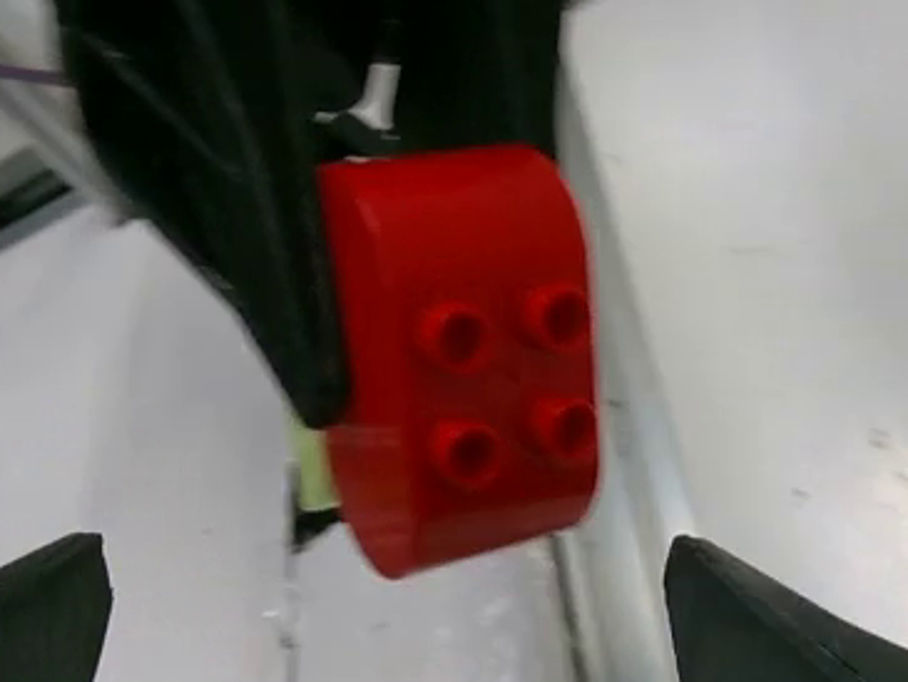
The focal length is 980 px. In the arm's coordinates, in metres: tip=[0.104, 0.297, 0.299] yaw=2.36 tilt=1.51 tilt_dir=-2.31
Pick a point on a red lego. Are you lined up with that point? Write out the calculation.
Red lego: at (463, 449)
Where the gripper would land if it went straight down: (383, 556)
Error right in the picture ≈ 0.020 m
Error up in the picture ≈ 0.004 m
Picture right, in the arm's axes = (cos(yaw), sin(yaw)) = (cos(2.36), sin(2.36)) = (-0.710, 0.704)
Picture up, in the arm's axes = (-sin(yaw), cos(yaw)) = (-0.704, -0.710)
Move = error right × picture right + error up × picture up = 0.020 × (-0.710, 0.704) + 0.004 × (-0.704, -0.710) = (-0.017, 0.011) m
Goal = tip + move = (0.104, 0.297) + (-0.017, 0.011) = (0.087, 0.308) m
Distance to move = √((-0.017)² + 0.011²) = 0.02025 m
Lined up (within 0.02 m)? 0.02025 ≥ 0.02, so no
